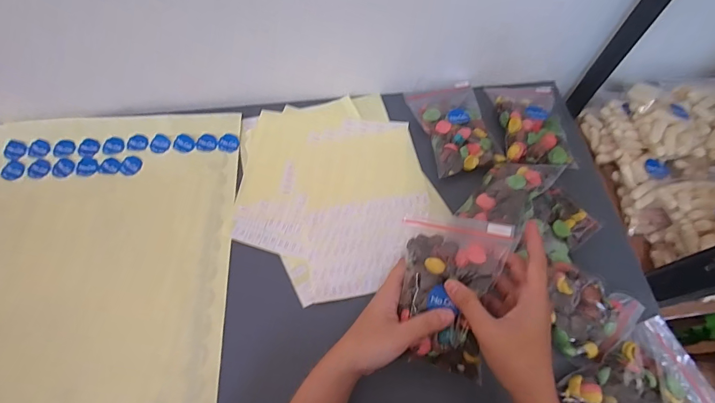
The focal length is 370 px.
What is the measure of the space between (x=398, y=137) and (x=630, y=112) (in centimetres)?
30.6

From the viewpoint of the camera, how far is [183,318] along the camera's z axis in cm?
41.1

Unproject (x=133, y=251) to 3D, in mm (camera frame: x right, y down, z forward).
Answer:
(-258, 57, 431)

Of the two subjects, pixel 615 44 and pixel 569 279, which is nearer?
pixel 569 279

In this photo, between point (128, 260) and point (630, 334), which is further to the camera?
point (128, 260)

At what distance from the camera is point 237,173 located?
1.610ft

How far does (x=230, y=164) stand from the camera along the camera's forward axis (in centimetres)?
49.7

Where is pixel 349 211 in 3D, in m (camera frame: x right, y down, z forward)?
(-0.010, 0.013, 0.460)

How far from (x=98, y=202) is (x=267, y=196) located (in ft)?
0.685

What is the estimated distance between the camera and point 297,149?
501 millimetres

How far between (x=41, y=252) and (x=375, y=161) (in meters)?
0.419

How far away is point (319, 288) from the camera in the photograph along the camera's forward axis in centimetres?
42.4

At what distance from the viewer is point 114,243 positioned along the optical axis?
434mm

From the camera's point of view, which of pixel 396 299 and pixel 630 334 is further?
pixel 630 334

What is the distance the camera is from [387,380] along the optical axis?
37.0cm

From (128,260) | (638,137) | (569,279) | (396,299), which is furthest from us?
(638,137)

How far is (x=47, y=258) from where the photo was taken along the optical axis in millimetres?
443

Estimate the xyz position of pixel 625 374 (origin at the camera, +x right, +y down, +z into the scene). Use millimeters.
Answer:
(259, 167, 361)

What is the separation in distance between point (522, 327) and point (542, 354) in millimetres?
24

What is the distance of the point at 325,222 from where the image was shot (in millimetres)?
456

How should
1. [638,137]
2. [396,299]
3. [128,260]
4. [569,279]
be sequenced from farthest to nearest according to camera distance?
[638,137] → [128,260] → [569,279] → [396,299]

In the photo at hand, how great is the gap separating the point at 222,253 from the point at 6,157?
337mm

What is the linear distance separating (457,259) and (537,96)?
0.328 metres
